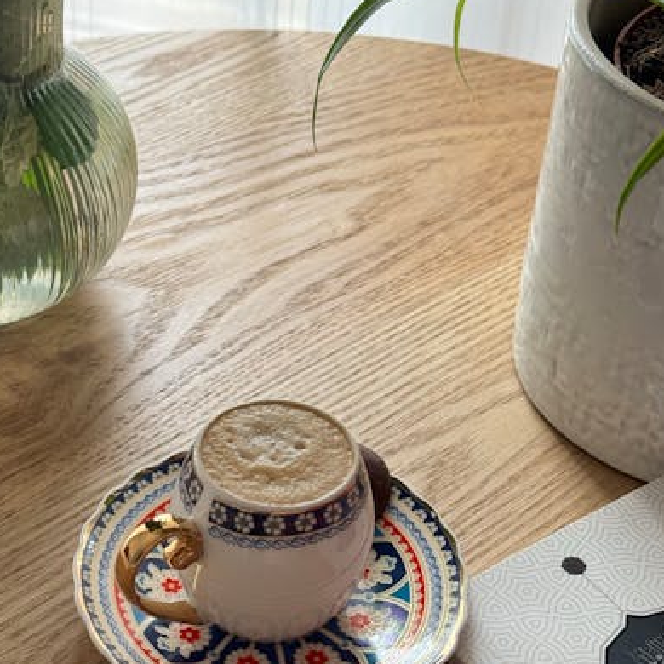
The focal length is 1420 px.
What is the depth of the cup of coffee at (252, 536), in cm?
59.1
